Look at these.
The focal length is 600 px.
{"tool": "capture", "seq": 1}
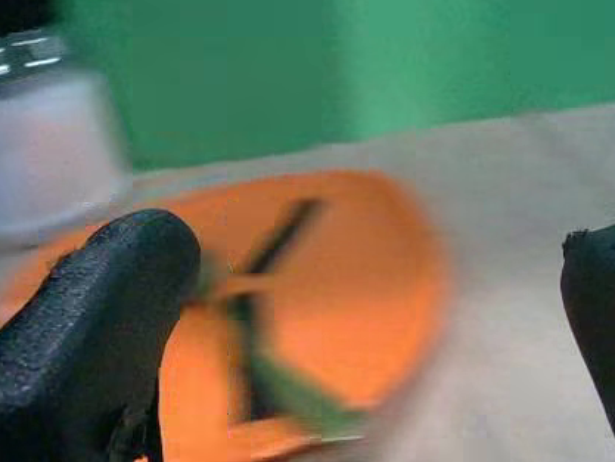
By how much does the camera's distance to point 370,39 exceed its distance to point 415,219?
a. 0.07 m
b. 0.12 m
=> b. 0.12 m
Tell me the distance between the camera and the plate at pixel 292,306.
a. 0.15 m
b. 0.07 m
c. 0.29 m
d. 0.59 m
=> c. 0.29 m
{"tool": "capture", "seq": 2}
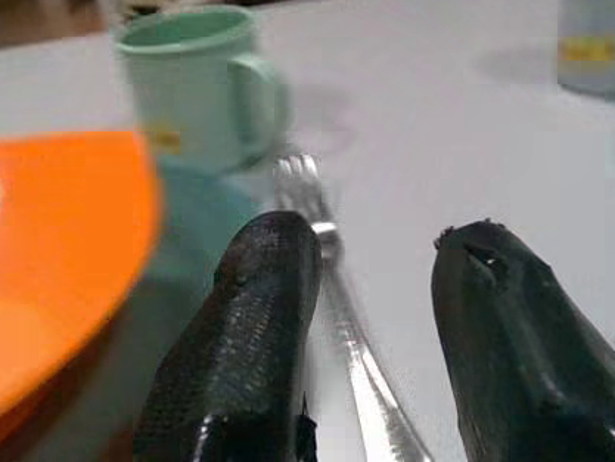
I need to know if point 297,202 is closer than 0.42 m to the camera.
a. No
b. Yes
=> b. Yes
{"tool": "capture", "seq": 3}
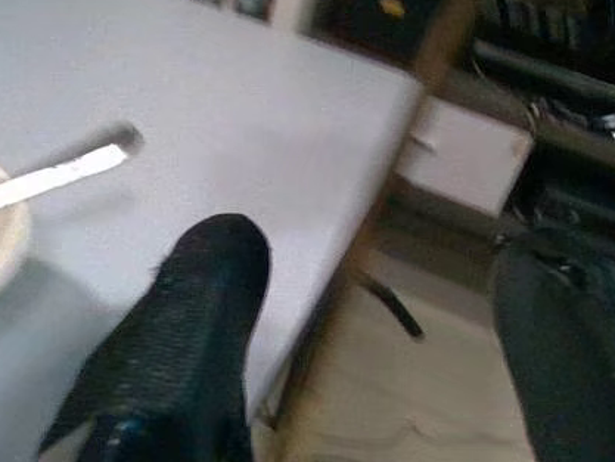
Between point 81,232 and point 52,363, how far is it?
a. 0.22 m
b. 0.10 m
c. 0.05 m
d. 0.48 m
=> b. 0.10 m
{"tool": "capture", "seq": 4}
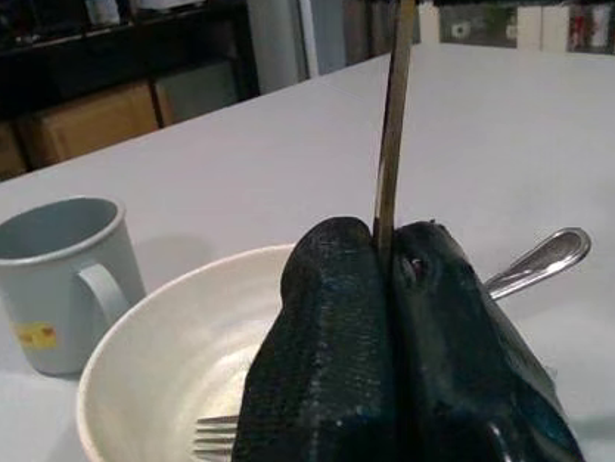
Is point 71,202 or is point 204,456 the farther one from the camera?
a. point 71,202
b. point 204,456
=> a. point 71,202
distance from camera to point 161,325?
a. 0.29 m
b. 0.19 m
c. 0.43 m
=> a. 0.29 m
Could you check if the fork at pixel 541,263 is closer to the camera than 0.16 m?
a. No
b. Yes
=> a. No
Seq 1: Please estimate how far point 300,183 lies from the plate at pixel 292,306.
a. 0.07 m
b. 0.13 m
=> b. 0.13 m
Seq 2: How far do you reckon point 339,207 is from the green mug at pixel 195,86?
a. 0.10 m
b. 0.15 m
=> a. 0.10 m
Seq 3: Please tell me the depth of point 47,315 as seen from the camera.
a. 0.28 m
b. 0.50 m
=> a. 0.28 m
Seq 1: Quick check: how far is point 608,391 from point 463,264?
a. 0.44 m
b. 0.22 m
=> b. 0.22 m
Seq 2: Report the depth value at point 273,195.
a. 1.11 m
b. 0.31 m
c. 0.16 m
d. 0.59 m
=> b. 0.31 m
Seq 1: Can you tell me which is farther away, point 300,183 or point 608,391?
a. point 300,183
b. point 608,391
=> a. point 300,183
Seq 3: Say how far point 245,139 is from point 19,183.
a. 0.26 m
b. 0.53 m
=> a. 0.26 m
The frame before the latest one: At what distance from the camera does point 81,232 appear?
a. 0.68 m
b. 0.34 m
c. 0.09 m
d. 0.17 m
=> b. 0.34 m
